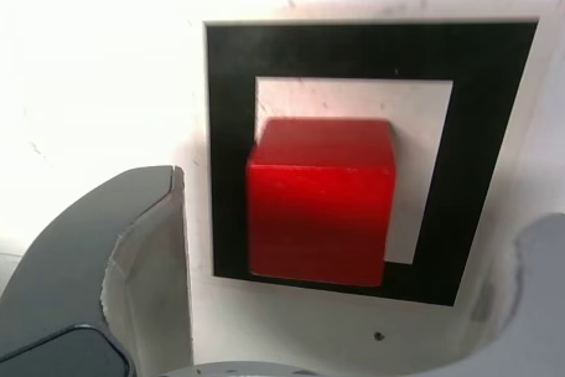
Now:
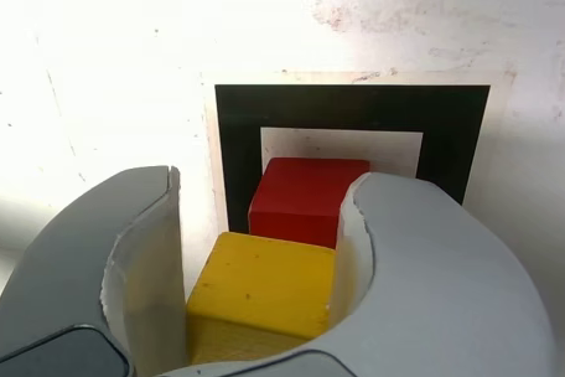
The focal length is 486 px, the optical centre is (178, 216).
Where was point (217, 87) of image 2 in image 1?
[208, 26]
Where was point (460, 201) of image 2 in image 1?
[490, 170]
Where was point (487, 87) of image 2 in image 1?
[535, 21]
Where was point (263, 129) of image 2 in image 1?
[259, 80]
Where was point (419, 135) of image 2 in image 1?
[448, 85]
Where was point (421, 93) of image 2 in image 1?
[455, 30]
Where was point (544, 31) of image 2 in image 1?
out of view
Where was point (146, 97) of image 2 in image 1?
[120, 40]
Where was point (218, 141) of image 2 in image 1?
[205, 97]
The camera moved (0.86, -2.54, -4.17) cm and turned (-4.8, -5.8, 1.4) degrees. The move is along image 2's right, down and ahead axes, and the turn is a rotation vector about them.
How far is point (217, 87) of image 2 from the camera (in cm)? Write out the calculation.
Match in image 1: (208, 26)
Lens distortion: small
Without the rotation = (208, 26) rotated by (4.8, 5.8, -1.4) degrees = (255, -26)
Disparity in y = -26 − 87 = -113 px
Pixels from centre = -26 − 216 = -242 px
Depth = (focal length × move down − pixels from centre × move ahead) ÷ disparity = (486 × (-2.54) − (-242) × (-4.17)) ÷ (-113) = (-1234.44 − 1009.14) ÷ (-113) = -2243.58 ÷ (-113) = 19.9 cm
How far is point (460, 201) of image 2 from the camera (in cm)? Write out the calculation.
Match in image 1: (490, 170)
Lens distortion: small
Without the rotation = (490, 170) rotated by (4.8, 5.8, -1.4) degrees = (567, 114)
Disparity in x = 567 − 460 = 107 px
Pixels from centre = 567 − 178 = 389 px
Depth = (focal length × move right − pixels from centre × move ahead) ÷ disparity = (486 × 0.86 − 389 × (-4.17)) ÷ 107 = (417.96 − (-1622.13)) ÷ 107 = 2040.09 ÷ 107 = 19.1 cm
